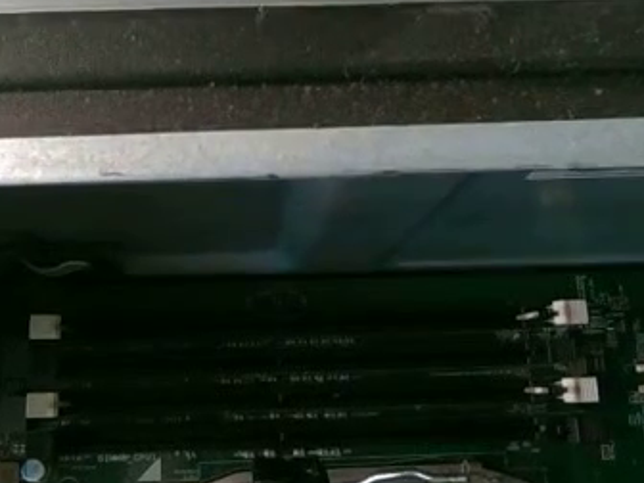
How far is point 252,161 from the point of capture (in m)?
0.077

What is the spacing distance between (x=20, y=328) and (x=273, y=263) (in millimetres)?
76

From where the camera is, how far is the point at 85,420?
20.9 centimetres

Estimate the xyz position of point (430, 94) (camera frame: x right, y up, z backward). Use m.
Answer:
(0.011, 0.015, -0.080)

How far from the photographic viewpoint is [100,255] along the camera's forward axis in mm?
198

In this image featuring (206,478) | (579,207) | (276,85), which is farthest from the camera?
(206,478)

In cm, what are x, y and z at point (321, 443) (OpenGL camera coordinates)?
(-0.1, -5.6, -21.7)

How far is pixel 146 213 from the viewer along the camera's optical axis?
16.2 centimetres

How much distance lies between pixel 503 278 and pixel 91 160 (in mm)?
174

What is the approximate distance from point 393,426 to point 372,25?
0.159 m

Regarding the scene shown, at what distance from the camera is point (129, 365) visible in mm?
214

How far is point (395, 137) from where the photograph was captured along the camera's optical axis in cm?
7.9

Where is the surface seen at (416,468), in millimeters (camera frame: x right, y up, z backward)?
(26, -63, -218)

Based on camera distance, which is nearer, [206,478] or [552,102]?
[552,102]

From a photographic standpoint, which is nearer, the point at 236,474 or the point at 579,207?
the point at 579,207

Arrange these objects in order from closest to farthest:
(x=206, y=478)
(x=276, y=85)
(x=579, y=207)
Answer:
(x=276, y=85), (x=579, y=207), (x=206, y=478)

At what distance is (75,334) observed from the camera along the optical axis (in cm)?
21.4

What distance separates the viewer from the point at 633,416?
22.9 centimetres

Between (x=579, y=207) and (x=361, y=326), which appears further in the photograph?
(x=361, y=326)

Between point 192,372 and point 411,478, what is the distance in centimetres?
6.7

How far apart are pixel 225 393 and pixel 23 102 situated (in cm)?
15.2

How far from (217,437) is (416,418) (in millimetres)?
56

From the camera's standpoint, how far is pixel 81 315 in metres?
0.216
